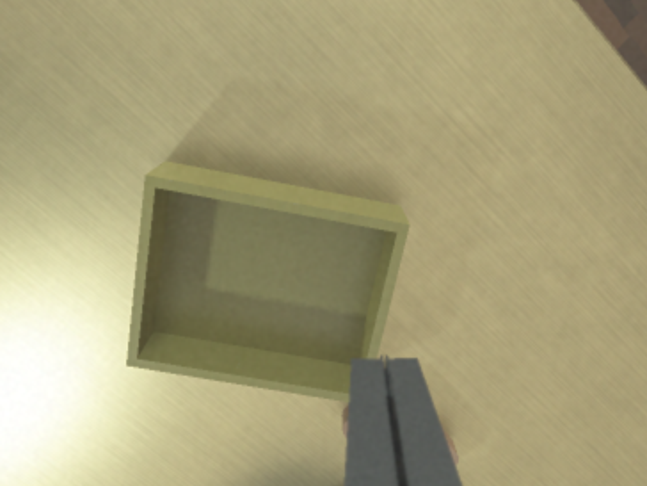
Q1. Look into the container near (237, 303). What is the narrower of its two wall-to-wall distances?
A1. around 9.8 cm

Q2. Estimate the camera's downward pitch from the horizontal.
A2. around 72°

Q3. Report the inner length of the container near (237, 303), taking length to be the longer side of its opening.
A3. around 12.5 cm

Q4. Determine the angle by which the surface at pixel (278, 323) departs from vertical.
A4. around 90°

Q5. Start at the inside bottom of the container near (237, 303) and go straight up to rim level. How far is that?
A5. around 3.3 cm

